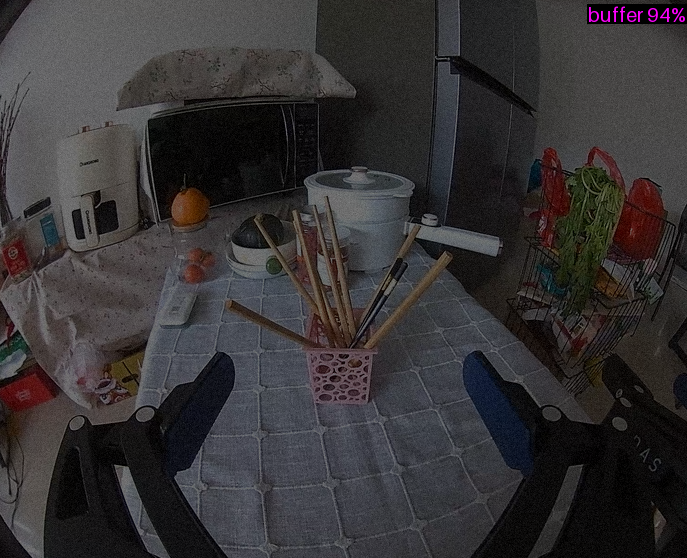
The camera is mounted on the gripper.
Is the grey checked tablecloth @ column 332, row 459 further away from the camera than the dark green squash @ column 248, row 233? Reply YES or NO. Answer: NO
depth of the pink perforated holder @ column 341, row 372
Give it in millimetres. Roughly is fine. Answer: 294 mm
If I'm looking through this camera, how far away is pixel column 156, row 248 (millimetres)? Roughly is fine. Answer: 586 mm
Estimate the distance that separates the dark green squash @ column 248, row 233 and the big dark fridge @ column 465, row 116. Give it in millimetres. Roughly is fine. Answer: 584 mm
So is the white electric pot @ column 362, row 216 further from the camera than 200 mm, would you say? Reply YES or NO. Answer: YES
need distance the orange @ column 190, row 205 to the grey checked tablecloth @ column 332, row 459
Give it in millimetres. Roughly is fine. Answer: 481 mm
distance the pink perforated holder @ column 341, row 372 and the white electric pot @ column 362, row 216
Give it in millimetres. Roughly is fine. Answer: 307 mm
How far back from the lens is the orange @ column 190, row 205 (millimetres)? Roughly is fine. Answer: 467 mm
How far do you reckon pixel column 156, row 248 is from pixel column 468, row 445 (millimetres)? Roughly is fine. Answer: 738 mm
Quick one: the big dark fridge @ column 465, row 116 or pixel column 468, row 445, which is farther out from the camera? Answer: the big dark fridge @ column 465, row 116
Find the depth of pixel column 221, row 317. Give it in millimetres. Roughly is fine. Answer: 452 mm
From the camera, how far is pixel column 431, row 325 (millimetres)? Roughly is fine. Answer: 451 mm
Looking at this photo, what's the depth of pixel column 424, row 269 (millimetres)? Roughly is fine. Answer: 602 mm
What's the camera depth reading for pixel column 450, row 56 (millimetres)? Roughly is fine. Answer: 486 mm
